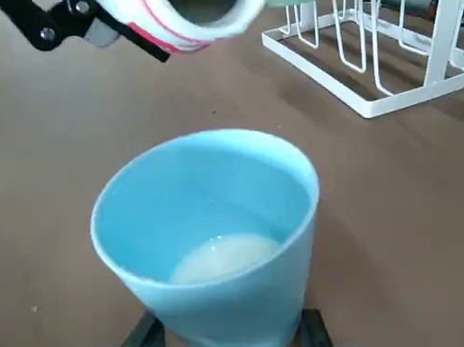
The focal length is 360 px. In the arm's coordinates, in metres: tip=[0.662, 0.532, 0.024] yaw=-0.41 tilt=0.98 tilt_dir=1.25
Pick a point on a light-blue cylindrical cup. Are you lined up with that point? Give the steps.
Light-blue cylindrical cup: pixel (213, 239)
Where the gripper would land if lowered vertically: (242, 341)
Gap right in the picture ~ -0.011 m
Gap up in the picture ~ 0.039 m
Picture right, in the arm's axes = (cos(yaw), sin(yaw)) = (cos(-0.41), sin(-0.41)) = (0.917, -0.399)
Picture up, in the arm's axes = (-sin(yaw), cos(yaw)) = (0.399, 0.917)
Move = gap right * picture right + gap up * picture up = -0.011 * (0.917, -0.399) + 0.039 * (0.399, 0.917) = (0.005, 0.040) m
Target = tip + move = (0.662, 0.532) + (0.005, 0.040) = (0.667, 0.572) m
Distance to move = sqrt(0.005**2 + 0.040**2) = 0.040 m
Lined up (within 0.02 m)? 0.040 >= 0.02, so no
